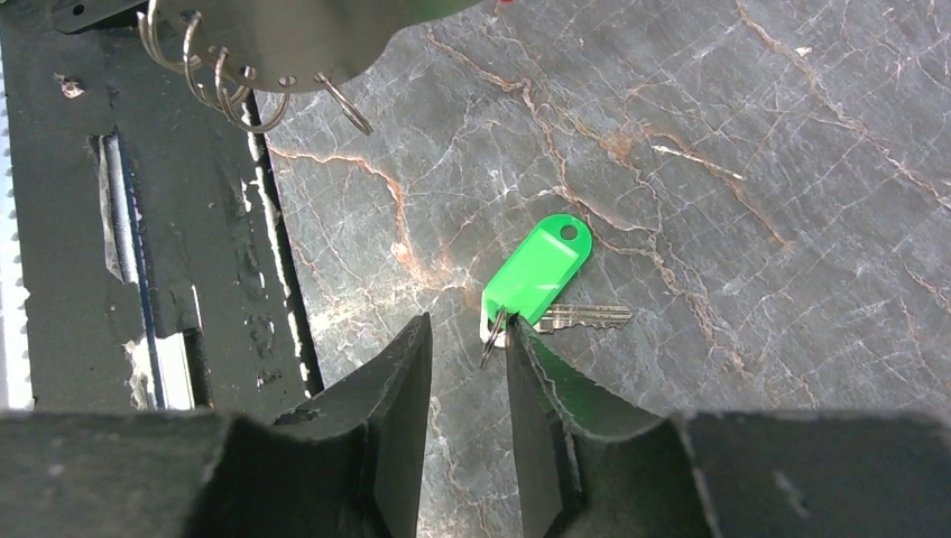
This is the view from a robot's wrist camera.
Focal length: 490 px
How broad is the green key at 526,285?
about 0.8 inches

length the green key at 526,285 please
about 1.7 inches

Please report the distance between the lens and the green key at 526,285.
about 6.7 inches

